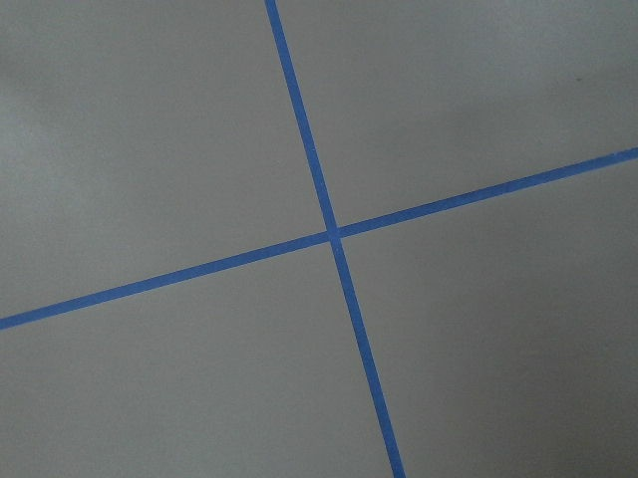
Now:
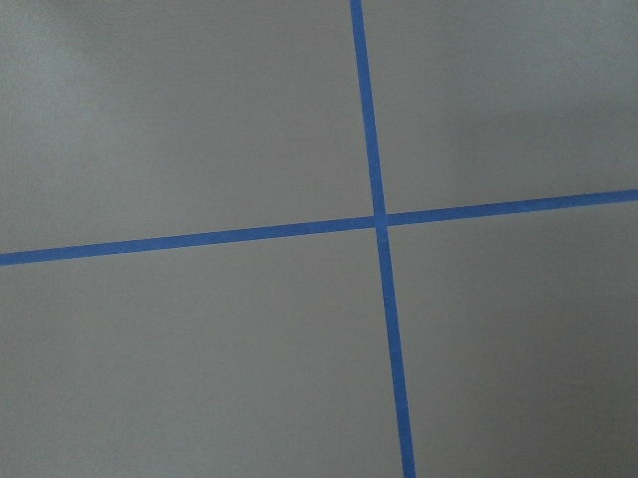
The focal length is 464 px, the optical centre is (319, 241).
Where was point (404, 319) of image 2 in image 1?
[368, 320]
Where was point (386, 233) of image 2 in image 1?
[340, 245]
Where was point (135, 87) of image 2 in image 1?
[93, 149]
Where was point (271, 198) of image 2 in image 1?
[232, 230]
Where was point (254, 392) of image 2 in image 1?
[244, 409]
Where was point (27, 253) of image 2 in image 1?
[18, 315]
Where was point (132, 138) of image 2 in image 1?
[97, 196]
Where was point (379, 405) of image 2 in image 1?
[358, 402]
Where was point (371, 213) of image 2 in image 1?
[324, 229]
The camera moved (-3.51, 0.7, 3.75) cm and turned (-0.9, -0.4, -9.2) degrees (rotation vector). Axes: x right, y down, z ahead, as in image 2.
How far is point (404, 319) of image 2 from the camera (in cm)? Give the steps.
In image 1: (368, 320)
Lens distortion: small
Corrected for the turn = (368, 320) rotated by (0.9, 0.4, 9.2) degrees = (358, 320)
Parallax in x = 358 - 404 = -46 px
Pixels from centre = 358 - 319 = 39 px
Depth = (focal length * move right - pixels from centre * move ahead) / parallax = (464 * (-3.51) - 39 * 3.75) / (-46) = (-1628.64 - 146.25) / (-46) = -1774.89 / (-46) = 38.6 cm
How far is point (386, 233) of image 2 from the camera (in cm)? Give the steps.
In image 1: (340, 245)
Lens distortion: small
Corrected for the turn = (340, 245) rotated by (0.9, 0.4, 9.2) degrees = (343, 241)
Parallax in x = 343 - 386 = -43 px
Pixels from centre = 343 - 319 = 24 px
Depth = (focal length * move right - pixels from centre * move ahead) / parallax = (464 * (-3.51) - 24 * 3.75) / (-43) = (-1628.64 - 90) / (-43) = -1718.64 / (-43) = 40.0 cm
